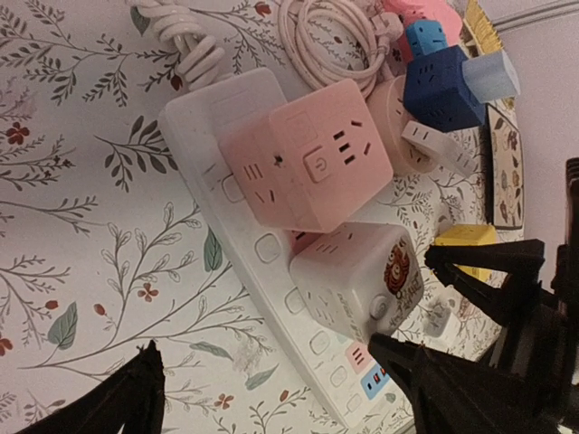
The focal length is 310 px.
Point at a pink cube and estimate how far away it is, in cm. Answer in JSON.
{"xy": [308, 163], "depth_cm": 12.7}
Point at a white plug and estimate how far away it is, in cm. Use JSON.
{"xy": [431, 142], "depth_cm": 22.0}
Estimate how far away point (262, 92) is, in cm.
18.2
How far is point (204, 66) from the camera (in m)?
0.163
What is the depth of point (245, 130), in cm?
13.7
